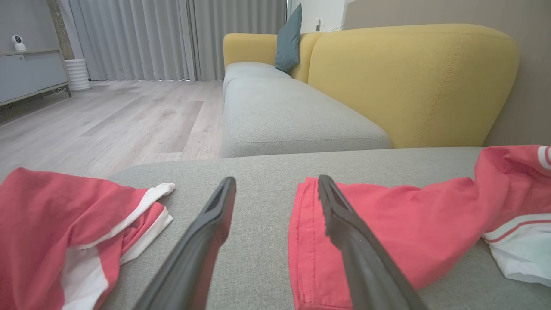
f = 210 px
camera proximity the dark teal pillow at <289, 38> vs point <227, 275>: Point <227, 275>
point <239, 218> camera range: 0.28 meters
measured distance point <268, 196> to the floor at <129, 120>: 1.85 meters
nearer to lens (the floor at <129, 120> / point <206, 35>): The floor at <129, 120>
point <216, 162> depth estimate: 0.43 meters
point <56, 135> z-depth: 1.38 meters
point-to-point distance point <216, 162>–the dark teal pillow at <289, 38>: 1.70 meters
point <268, 196> range from camera: 0.32 meters
